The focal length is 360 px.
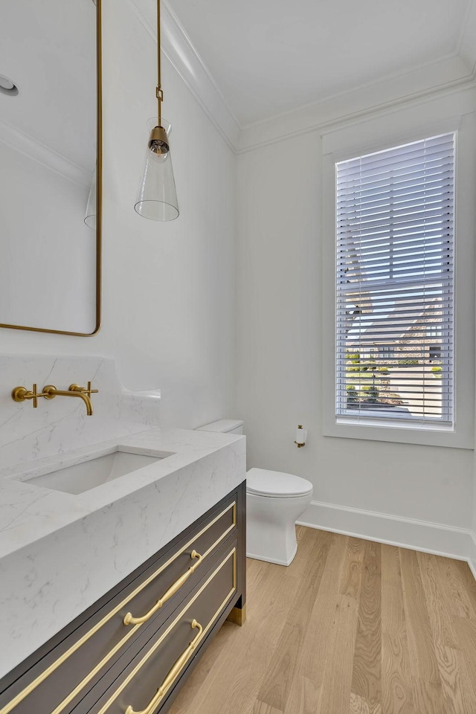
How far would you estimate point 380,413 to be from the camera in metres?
2.27

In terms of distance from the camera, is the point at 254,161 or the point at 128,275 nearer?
the point at 128,275

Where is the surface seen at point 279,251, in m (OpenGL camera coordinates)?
(0.30, 0.76, -2.56)

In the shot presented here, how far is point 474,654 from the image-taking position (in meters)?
1.36

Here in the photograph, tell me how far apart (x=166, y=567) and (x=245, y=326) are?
1.88 metres

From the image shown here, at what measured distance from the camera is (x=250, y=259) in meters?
2.67

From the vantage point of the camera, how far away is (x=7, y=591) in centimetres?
57

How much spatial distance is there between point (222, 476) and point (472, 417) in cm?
157

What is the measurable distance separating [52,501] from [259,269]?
2153 millimetres

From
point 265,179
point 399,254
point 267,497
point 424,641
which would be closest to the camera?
point 424,641

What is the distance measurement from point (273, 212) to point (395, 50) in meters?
1.10

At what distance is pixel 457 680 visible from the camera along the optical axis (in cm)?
125

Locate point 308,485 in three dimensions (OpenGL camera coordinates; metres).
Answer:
(0.39, -0.72, -1.98)

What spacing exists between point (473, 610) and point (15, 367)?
2.15 metres

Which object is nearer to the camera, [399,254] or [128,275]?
[128,275]

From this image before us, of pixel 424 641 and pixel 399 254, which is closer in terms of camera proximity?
pixel 424 641

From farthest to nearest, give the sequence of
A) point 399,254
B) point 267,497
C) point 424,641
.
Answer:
point 399,254 → point 267,497 → point 424,641

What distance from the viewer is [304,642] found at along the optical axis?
141 centimetres

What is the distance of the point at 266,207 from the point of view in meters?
2.62

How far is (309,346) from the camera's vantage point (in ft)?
8.05

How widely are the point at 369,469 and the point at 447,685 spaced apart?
3.68 ft

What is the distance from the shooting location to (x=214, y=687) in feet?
3.98

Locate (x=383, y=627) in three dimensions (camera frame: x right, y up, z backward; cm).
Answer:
(62, -114, -150)
